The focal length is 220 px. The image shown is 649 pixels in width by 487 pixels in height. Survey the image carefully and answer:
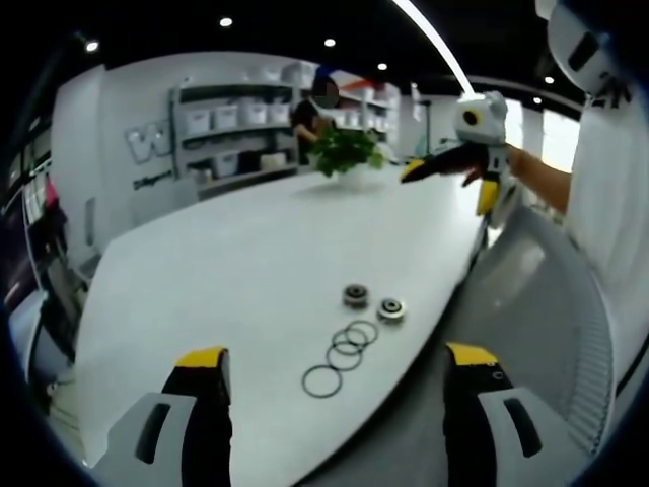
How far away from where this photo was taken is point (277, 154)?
252.0 centimetres

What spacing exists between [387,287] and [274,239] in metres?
0.319

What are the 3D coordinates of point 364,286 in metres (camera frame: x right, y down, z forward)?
(0.051, 0.058, 0.335)

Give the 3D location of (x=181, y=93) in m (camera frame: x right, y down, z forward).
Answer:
(-1.528, -1.573, 1.329)

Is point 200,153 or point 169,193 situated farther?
point 200,153

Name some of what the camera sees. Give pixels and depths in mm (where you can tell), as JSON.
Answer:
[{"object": "plant", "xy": [345, 150], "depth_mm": 855}, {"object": "rings", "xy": [345, 355]}]

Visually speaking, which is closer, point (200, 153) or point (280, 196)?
point (280, 196)

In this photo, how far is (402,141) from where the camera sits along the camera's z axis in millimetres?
4644

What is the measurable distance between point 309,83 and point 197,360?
317.9cm

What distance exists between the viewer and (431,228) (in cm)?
57.4

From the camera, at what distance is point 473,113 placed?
20.1 cm

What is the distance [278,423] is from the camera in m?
0.163

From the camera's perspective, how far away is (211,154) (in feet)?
7.185

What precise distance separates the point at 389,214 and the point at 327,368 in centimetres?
55.3

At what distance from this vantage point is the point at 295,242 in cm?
52.0

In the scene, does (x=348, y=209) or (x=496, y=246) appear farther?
(x=348, y=209)

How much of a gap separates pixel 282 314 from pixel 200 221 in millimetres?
626

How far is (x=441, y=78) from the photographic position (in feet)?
10.826
